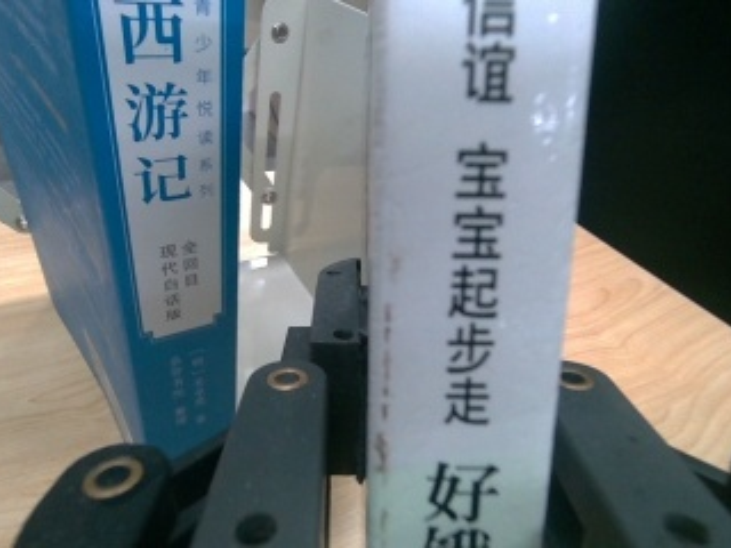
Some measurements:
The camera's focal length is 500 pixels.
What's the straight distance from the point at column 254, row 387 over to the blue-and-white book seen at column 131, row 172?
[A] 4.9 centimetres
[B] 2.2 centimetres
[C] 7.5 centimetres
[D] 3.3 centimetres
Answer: A
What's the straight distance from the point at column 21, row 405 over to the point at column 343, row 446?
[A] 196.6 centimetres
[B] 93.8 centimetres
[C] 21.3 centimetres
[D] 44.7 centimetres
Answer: C
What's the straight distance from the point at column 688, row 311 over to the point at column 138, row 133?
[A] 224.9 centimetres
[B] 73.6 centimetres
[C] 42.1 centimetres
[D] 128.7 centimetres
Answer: C
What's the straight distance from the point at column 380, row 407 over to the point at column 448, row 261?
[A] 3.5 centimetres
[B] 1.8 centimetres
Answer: B
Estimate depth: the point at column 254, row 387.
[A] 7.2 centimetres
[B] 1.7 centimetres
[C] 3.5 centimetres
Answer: A
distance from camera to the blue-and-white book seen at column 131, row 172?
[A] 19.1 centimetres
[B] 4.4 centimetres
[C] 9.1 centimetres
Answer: C
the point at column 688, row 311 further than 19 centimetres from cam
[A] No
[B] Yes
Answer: B
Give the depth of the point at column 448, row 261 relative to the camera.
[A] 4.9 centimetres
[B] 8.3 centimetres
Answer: A
